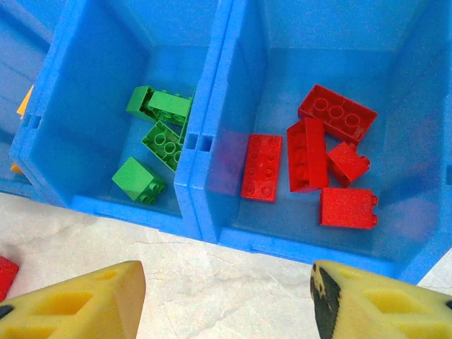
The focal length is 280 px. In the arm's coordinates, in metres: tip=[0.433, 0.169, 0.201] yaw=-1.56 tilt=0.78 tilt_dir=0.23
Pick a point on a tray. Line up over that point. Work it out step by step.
Tray: pixel (201, 177)
Spot straight below the gripper: (268, 263)
Gap right in the image ≈ -0.031 m
Gap up in the image ≈ 0.056 m
Image right, in the arm's axes = (cos(yaw), sin(yaw)) = (cos(-1.56), sin(-1.56)) = (0.011, -1.000)
Image up, in the arm's axes = (-sin(yaw), cos(yaw)) = (1.000, 0.011)
Move = gap right · image right + gap up · image up = -0.031 · (0.011, -1.000) + 0.056 · (1.000, 0.011) = (0.056, 0.032) m
Goal = tip + move = (0.433, 0.169) + (0.056, 0.032) = (0.489, 0.201) m
Length of the move = √(0.056² + 0.032²) = 0.064 m
Lined up to begin with (within 0.02 m)? 0.064 ≥ 0.02, so no
